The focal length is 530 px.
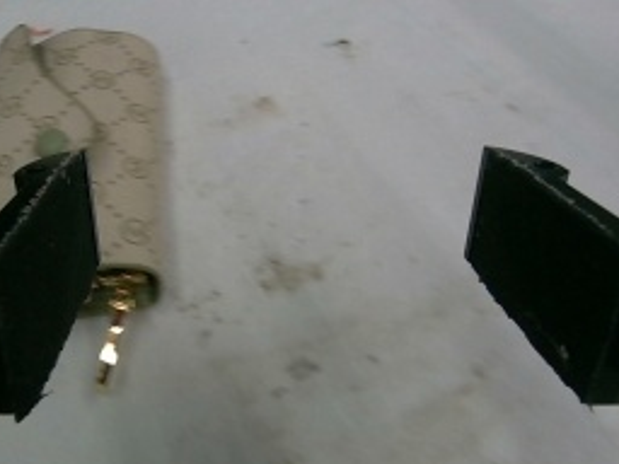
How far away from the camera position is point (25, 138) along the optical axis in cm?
15.2

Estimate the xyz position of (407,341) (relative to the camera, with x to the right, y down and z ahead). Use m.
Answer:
(0.028, 0.032, 0.160)

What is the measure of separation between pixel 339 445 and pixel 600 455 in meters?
0.069

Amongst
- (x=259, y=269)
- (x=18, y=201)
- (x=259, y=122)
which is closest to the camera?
(x=18, y=201)

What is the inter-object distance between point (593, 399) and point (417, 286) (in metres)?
0.085

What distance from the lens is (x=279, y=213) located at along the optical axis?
17.9cm

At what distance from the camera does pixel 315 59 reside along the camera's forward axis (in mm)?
223

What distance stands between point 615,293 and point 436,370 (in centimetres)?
8.2

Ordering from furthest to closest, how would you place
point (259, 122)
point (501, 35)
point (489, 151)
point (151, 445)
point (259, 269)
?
1. point (501, 35)
2. point (259, 122)
3. point (259, 269)
4. point (151, 445)
5. point (489, 151)

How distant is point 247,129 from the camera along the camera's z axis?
0.651 ft

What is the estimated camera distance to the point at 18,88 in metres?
0.161

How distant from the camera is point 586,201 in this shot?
0.294ft

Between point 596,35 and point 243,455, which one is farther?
point 596,35

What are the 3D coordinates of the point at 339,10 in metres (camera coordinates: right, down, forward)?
(0.014, -0.102, 0.242)

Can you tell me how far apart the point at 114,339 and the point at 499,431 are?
0.359 ft

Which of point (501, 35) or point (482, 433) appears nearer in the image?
point (482, 433)

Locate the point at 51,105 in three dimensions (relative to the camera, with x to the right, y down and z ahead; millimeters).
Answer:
(-82, -41, 157)

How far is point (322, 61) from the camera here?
222 millimetres

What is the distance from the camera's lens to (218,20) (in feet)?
0.760

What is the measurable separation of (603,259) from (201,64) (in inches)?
6.96

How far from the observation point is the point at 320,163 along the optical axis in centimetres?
19.3

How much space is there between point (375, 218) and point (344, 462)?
78 millimetres

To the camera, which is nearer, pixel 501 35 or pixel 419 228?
pixel 419 228
